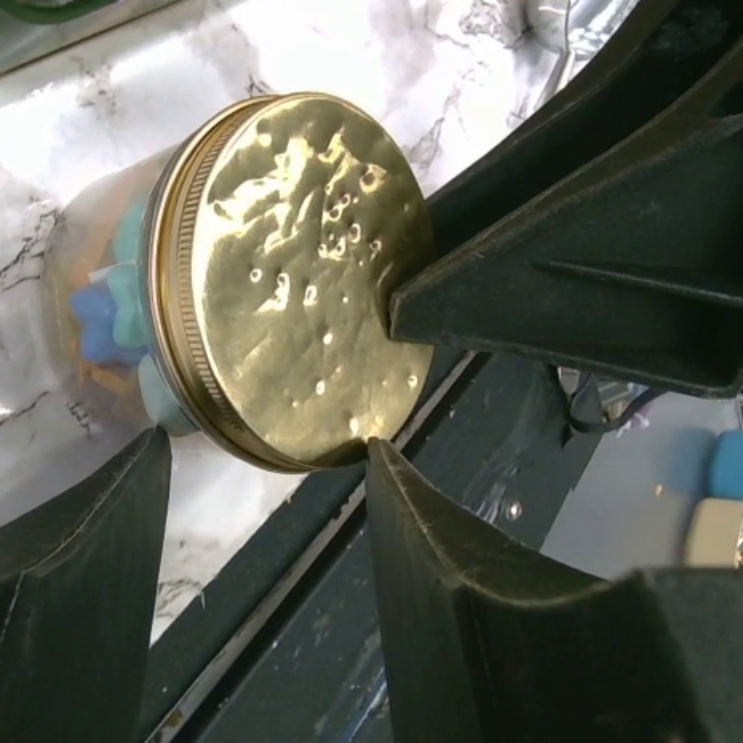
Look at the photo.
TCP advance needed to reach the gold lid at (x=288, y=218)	2.5 cm.
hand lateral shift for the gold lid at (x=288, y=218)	Right by 0.4 cm.
